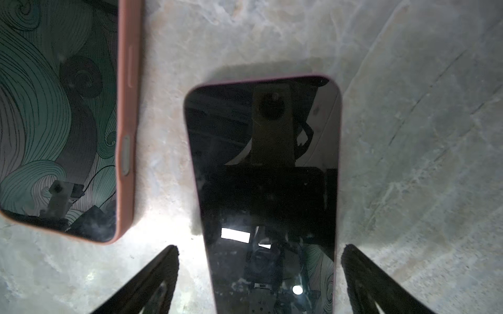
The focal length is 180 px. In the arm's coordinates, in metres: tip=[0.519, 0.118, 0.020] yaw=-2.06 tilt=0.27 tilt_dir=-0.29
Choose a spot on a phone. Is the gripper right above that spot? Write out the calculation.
Phone: pixel (273, 232)
Where the gripper would land: (256, 251)
Gap right in the picture ≈ 0.009 m
Gap up in the picture ≈ 0.011 m
Picture right, in the arm's axes = (cos(yaw), sin(yaw)) = (cos(-2.06), sin(-2.06)) = (-0.470, -0.883)
Picture up, in the arm's axes = (-sin(yaw), cos(yaw)) = (0.883, -0.470)
Move = gap right × picture right + gap up × picture up = 0.009 × (-0.470, -0.883) + 0.011 × (0.883, -0.470) = (0.005, -0.013) m
Goal = tip + move = (0.519, 0.118) + (0.005, -0.013) = (0.524, 0.105) m
Length of the move = √(0.005² + (-0.013)²) = 0.014 m
Lined up (within 0.02 m)? 0.014 < 0.02, so yes
